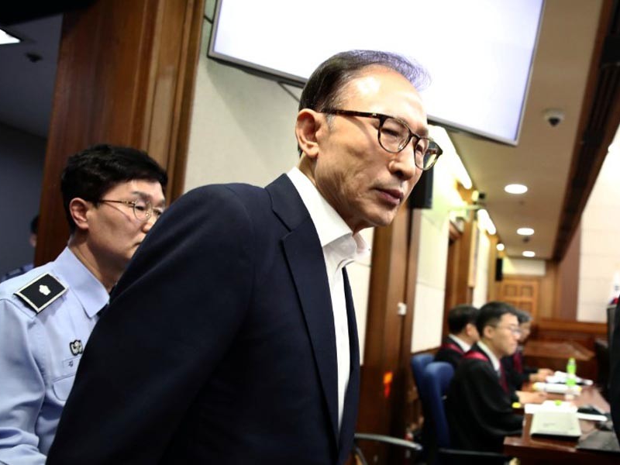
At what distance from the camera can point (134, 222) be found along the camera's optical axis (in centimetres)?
134

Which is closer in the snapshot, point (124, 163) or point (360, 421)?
point (124, 163)

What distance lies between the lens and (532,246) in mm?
13467

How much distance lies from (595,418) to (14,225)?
4.41 m

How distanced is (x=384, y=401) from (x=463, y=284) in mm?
4802

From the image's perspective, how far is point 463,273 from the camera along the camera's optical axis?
27.9 feet

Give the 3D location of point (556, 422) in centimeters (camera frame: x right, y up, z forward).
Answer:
(96, -74, 233)

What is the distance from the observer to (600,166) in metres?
6.27

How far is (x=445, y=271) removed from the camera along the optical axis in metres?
7.53

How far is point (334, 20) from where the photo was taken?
200 cm

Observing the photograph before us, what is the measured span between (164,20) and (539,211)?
8.09m

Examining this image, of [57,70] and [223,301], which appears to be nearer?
[223,301]

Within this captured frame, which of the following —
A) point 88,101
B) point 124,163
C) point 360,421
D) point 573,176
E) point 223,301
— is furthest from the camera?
point 573,176

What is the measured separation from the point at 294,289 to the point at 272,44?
1257mm

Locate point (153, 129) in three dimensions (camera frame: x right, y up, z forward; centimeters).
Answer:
(-43, 29, 170)

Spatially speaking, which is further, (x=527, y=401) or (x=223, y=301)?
(x=527, y=401)

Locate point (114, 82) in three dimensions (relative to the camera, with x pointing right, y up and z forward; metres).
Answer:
(-0.54, 0.42, 1.69)

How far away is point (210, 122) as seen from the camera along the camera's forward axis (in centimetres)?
195

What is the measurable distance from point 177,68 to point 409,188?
1.05 meters

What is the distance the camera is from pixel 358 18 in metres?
2.06

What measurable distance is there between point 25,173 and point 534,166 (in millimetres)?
4815

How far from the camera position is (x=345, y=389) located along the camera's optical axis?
36.4 inches

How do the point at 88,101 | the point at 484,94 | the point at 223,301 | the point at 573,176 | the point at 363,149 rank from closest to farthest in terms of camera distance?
the point at 223,301
the point at 363,149
the point at 88,101
the point at 484,94
the point at 573,176
